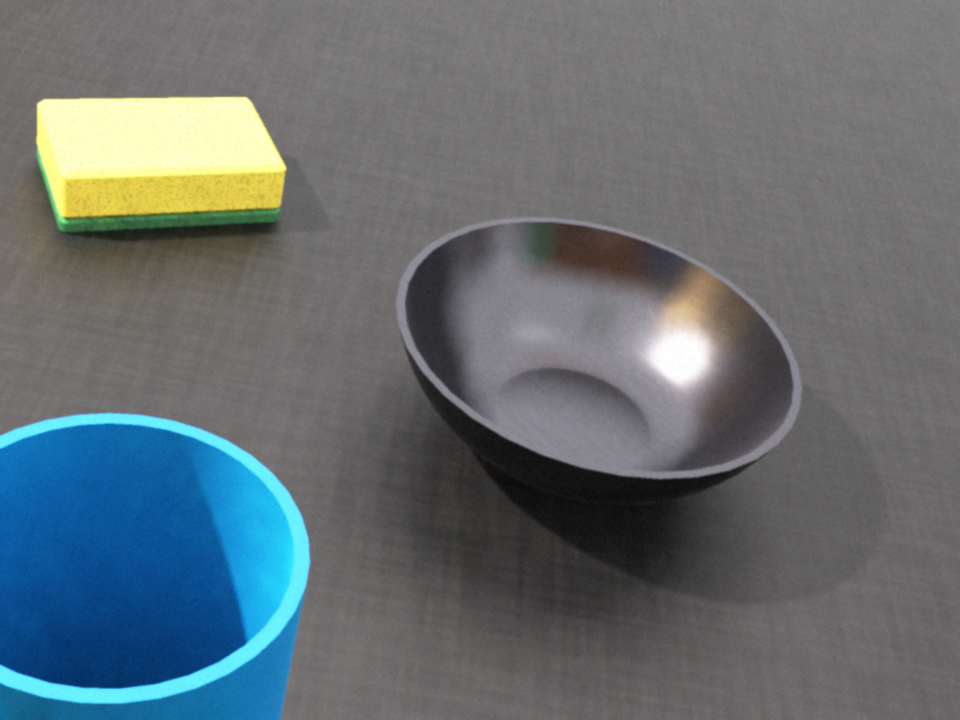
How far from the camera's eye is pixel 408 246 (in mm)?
575

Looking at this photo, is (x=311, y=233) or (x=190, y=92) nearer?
(x=311, y=233)

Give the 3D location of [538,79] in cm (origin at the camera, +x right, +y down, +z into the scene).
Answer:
(3.1, -14.7, 72.4)

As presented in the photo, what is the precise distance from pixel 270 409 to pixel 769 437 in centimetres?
17.0

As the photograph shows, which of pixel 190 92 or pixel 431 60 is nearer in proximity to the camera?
pixel 190 92

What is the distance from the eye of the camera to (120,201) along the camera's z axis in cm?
53.3

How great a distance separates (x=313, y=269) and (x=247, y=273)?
0.027 meters

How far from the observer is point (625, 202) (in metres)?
0.642

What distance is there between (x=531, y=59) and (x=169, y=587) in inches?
18.89

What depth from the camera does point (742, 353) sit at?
0.510 m

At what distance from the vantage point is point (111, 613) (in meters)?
0.331

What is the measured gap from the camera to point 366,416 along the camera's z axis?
0.486 meters

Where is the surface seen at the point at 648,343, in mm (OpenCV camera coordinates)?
(65, -6, 531)

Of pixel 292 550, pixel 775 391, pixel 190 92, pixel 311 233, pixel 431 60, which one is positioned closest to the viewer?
pixel 292 550

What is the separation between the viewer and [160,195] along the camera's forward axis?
538 mm

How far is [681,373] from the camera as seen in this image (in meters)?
0.522

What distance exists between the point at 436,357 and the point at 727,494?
115 mm
